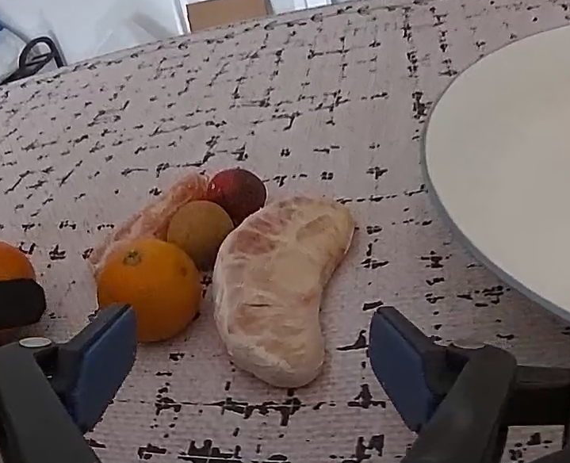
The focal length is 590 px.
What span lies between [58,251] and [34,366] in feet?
0.668

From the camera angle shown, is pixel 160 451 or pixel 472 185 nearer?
pixel 160 451

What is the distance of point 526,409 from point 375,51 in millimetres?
314

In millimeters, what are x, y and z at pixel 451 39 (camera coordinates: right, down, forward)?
(106, -118, 347)

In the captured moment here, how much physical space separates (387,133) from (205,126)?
10.7 centimetres

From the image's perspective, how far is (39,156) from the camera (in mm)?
372

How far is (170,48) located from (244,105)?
17.5cm

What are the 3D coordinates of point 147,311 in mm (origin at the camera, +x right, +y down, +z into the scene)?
(-47, 28, 199)

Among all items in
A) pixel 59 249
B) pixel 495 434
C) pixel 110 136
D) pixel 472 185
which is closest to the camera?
pixel 495 434

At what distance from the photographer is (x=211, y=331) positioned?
21.0 cm

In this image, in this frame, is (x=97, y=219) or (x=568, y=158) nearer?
(x=568, y=158)

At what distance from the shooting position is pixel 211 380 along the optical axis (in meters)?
0.192

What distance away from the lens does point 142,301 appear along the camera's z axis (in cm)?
19.9

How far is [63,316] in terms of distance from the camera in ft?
0.776

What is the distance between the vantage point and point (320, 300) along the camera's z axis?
204mm

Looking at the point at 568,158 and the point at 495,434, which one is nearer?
the point at 495,434

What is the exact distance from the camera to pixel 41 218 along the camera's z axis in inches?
11.59

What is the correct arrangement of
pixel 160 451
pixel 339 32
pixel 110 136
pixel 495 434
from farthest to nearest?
pixel 339 32
pixel 110 136
pixel 160 451
pixel 495 434

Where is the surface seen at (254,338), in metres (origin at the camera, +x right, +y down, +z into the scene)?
(-0.009, 0.034, 0.184)

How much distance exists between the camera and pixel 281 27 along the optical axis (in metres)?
0.455

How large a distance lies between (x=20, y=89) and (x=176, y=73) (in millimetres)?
198

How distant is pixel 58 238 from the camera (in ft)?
0.921

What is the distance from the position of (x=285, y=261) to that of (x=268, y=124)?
0.128 metres
